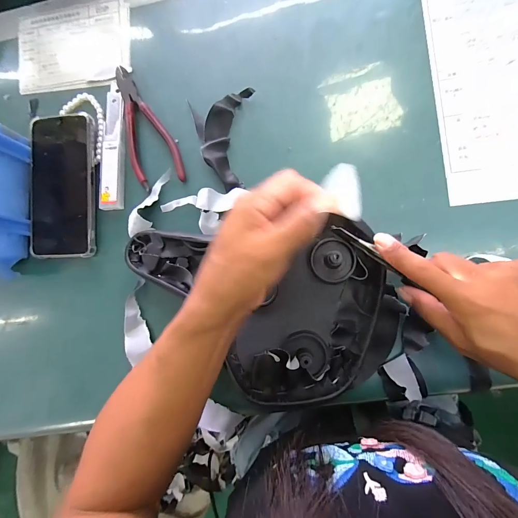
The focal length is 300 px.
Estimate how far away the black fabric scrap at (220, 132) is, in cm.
33.4
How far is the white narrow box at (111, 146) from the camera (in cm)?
34.7
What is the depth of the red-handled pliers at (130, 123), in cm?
34.7
